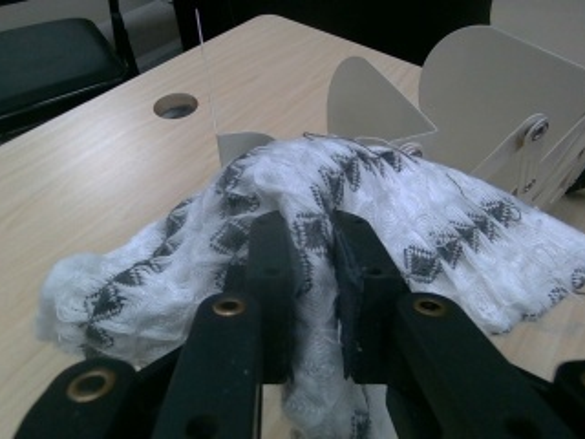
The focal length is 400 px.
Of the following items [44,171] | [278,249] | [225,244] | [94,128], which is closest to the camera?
[278,249]

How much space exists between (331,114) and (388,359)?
20.6 centimetres

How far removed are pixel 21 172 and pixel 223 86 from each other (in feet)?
0.761

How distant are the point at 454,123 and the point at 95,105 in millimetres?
370

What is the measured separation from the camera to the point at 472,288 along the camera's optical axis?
0.362 feet

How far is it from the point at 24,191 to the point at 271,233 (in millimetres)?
348

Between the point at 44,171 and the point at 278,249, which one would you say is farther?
the point at 44,171

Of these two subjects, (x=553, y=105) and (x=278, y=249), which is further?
(x=553, y=105)

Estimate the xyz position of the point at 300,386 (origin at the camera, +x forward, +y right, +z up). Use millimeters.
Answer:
(87, 2, -37)

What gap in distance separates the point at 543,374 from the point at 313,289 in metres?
0.246

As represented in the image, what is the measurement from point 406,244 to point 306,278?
4.2cm

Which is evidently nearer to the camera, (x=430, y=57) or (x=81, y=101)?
(x=430, y=57)

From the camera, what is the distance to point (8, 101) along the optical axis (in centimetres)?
81.8

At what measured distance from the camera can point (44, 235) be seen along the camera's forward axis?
315 millimetres

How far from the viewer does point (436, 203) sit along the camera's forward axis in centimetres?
13.4

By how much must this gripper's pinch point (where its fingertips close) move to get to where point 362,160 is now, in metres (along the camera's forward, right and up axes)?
(0.027, 0.022, 0.028)

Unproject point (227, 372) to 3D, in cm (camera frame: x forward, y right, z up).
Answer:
(5.5, -0.9, -2.2)

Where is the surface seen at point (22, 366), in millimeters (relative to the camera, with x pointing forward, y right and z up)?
(247, -176, -96)

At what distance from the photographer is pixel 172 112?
1.428 feet

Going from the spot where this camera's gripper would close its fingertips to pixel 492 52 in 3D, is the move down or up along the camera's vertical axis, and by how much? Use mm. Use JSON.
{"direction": "up", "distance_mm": 106}

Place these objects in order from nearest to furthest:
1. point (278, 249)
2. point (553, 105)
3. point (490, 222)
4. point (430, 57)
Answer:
point (278, 249) < point (490, 222) < point (553, 105) < point (430, 57)

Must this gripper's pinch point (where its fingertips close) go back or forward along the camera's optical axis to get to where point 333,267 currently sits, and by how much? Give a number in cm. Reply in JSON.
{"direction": "back", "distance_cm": 2.1}

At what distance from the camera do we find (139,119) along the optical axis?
1.369 ft

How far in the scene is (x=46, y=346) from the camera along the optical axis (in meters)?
0.257

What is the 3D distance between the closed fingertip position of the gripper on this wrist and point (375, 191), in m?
0.035

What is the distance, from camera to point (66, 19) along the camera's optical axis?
41.21 inches

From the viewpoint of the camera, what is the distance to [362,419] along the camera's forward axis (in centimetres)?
9.1
